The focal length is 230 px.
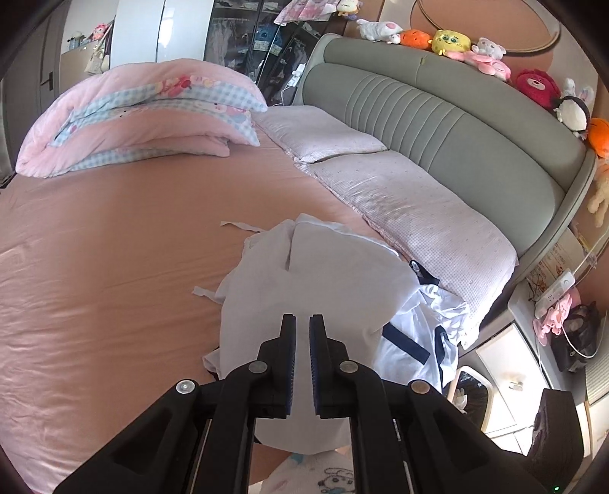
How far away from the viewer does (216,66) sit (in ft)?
1.723

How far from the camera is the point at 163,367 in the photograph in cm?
25.8

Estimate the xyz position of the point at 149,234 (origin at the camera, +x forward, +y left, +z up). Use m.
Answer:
(0.412, 0.316, 0.052)

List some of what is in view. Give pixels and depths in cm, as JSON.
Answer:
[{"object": "pink bed sheet", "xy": [113, 247], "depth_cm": 36.8}, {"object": "folded pink duvet", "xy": [144, 113], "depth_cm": 47.8}, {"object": "grey headboard", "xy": [456, 125], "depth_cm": 59.4}]

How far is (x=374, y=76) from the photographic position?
0.818m

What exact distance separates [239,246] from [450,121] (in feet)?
2.699

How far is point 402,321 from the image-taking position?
0.883 feet

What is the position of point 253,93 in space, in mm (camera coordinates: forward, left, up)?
(636, 162, 562)

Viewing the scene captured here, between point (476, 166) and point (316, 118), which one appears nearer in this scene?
point (476, 166)

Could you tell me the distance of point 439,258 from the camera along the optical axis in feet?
1.468

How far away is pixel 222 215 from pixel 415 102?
32.99 inches

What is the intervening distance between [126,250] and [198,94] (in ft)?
1.745

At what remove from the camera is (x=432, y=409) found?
0.054m

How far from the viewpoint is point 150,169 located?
581 mm

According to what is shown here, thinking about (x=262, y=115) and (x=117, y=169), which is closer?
(x=117, y=169)

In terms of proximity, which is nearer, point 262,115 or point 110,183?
point 110,183

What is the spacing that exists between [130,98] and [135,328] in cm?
67.2

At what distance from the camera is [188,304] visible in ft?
1.095
